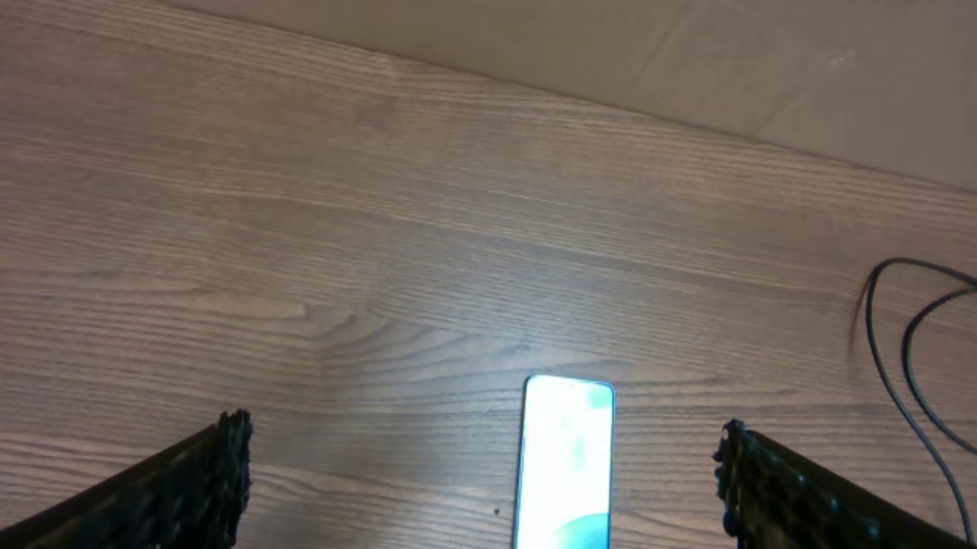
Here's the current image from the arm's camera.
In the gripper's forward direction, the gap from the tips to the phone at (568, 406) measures 245 mm.
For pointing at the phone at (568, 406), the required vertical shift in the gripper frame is down.
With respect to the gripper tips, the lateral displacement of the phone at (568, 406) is 64 mm right.
